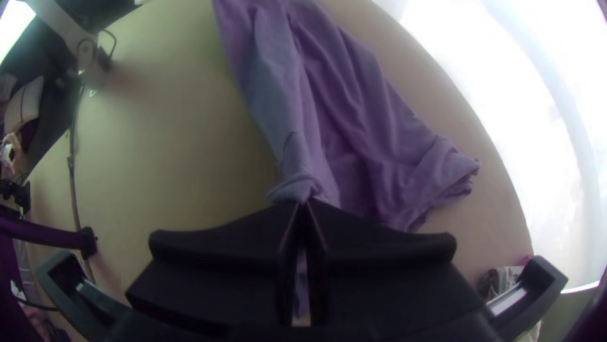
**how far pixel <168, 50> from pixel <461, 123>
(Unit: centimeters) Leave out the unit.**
57.3

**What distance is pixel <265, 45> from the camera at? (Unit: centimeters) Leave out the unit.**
25.0

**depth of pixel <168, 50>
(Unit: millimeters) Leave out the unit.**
335

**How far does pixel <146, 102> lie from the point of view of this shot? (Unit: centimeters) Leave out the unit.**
28.8

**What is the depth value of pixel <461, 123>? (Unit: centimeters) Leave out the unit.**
32.3

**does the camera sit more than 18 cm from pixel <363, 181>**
yes

